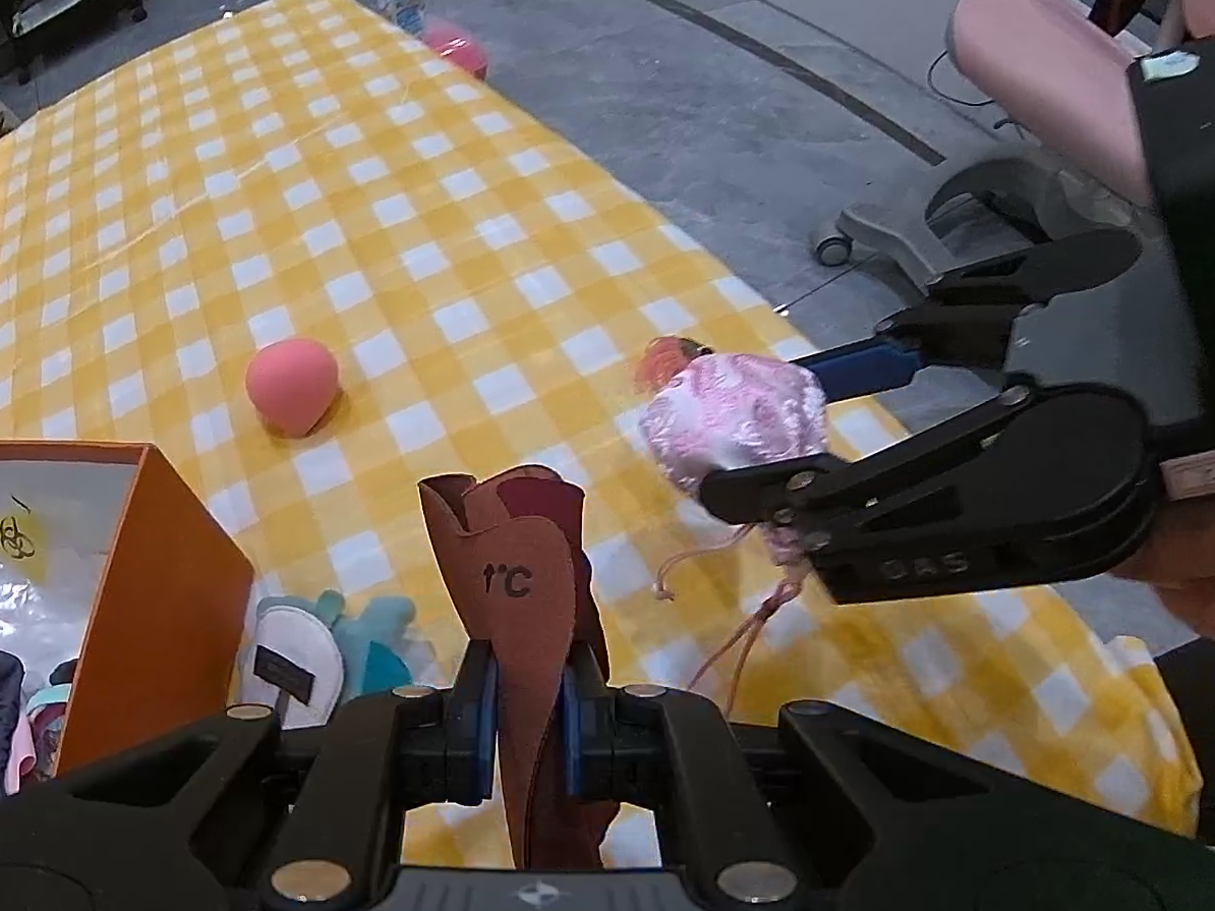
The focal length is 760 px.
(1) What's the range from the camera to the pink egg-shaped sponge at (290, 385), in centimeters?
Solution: 39.8 centimeters from the camera.
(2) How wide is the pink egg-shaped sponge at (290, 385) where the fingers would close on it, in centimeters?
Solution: About 5.4 centimeters.
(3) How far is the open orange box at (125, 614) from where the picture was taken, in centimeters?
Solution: I'd say 26.1 centimeters.
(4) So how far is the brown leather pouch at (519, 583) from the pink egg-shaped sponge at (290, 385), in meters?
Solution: Approximately 0.293 meters.
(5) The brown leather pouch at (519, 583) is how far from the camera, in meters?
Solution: That's 0.145 meters.
